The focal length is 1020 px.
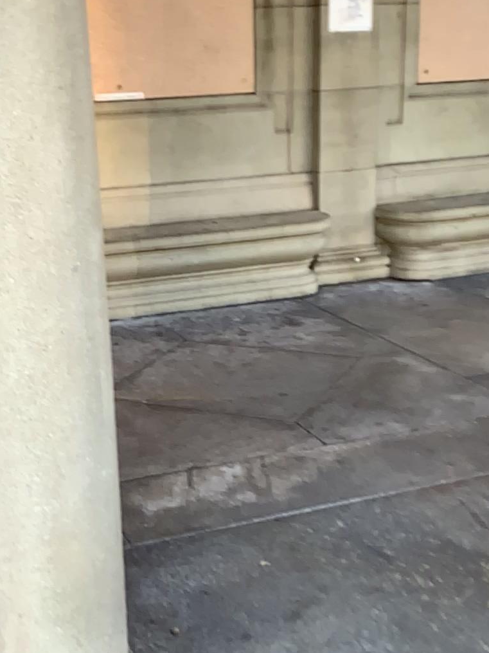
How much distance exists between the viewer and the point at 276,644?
274 centimetres

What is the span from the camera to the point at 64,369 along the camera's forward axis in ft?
6.08

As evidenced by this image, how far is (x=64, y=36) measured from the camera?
1.72 meters

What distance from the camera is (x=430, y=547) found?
325 centimetres

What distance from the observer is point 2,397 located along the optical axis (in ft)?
5.87

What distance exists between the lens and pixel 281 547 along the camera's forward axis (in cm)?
326

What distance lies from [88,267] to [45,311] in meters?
0.13

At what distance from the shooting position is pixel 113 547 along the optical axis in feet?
6.60

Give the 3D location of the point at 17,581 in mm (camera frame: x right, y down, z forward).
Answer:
(-427, 478, 1879)

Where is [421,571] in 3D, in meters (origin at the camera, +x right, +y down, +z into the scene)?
(0.54, 0.75, 3.10)

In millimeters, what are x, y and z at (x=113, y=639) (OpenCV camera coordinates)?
(-268, 639, 2049)

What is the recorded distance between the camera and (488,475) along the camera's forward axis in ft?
12.3

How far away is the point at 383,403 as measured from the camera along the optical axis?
4.51 metres
